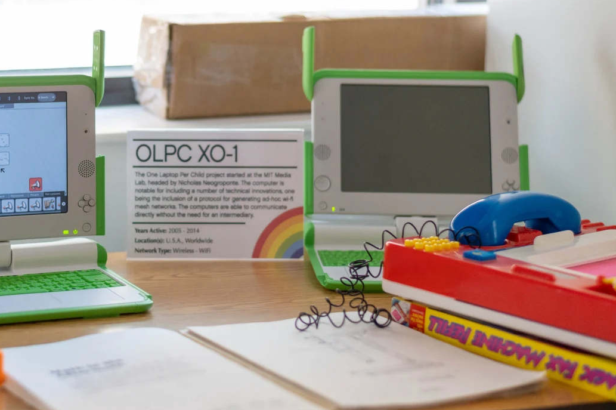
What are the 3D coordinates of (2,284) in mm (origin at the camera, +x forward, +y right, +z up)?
(1331, -372, -97)

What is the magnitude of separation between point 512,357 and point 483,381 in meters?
0.08

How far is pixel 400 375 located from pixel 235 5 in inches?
47.7

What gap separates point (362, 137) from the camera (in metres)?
1.56

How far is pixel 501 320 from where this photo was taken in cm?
114

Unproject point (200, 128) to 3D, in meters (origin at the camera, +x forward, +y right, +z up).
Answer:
(1.61, -0.16, 0.11)

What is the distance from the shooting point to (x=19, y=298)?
127 cm

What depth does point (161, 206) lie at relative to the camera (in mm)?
1527

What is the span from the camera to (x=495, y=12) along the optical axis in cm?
195

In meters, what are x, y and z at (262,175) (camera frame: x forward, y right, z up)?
(1.55, -0.06, 0.04)

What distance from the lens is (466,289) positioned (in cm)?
117

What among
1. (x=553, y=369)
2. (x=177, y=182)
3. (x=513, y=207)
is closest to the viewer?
(x=553, y=369)

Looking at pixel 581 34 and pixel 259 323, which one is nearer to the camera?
pixel 259 323

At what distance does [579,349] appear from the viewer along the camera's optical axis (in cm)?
109

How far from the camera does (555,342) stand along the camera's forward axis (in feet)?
3.63

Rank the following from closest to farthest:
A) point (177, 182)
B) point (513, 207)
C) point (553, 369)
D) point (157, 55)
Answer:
point (553, 369) → point (513, 207) → point (177, 182) → point (157, 55)

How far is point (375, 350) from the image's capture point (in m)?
1.14

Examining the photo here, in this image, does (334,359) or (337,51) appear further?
(337,51)

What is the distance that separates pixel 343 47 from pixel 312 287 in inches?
22.8

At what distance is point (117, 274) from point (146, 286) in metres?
0.05

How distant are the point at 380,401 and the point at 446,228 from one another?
22.4 inches

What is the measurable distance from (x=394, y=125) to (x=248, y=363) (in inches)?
22.6
